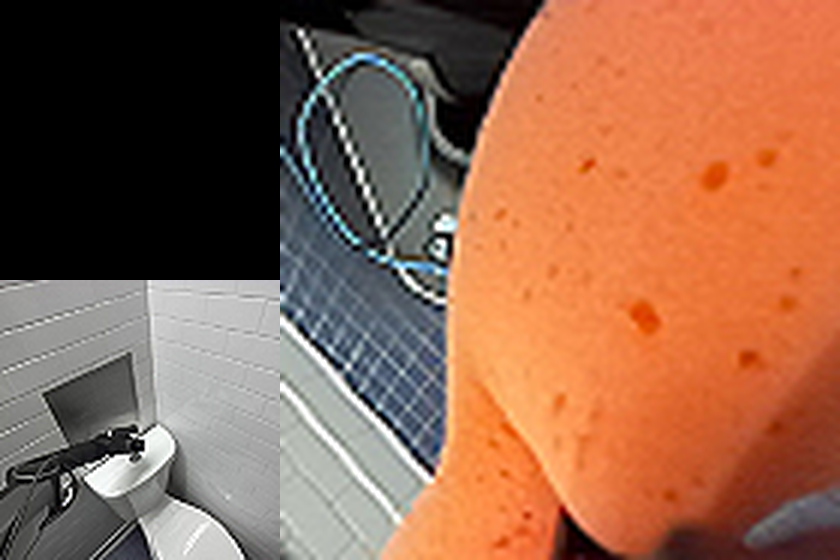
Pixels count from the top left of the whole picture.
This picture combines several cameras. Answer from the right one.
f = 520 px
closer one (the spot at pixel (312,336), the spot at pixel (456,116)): the spot at pixel (456,116)
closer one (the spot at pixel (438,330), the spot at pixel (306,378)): the spot at pixel (438,330)
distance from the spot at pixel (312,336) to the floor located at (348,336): 4.3 inches
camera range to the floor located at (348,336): 38.8 inches
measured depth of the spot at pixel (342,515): 34.8 inches
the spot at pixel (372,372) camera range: 38.8 inches
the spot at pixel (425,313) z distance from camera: 34.5 inches
